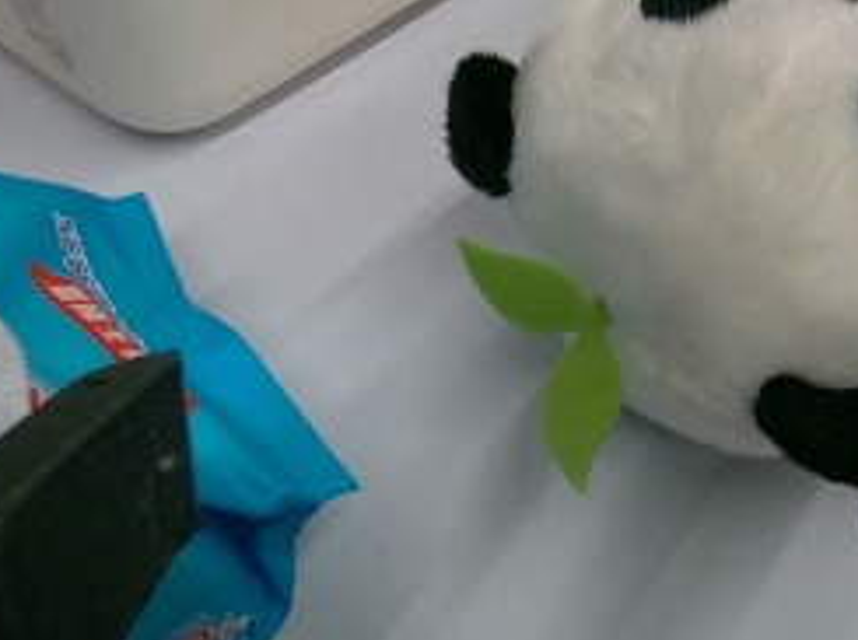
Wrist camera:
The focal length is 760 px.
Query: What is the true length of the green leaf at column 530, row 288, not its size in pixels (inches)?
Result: 1.1
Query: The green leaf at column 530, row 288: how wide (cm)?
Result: 1.4
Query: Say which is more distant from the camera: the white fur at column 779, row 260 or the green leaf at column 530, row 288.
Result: green leaf
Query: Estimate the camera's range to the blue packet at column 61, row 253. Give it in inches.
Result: 6.6
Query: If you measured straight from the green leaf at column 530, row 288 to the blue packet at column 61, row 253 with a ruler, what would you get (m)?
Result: 0.104
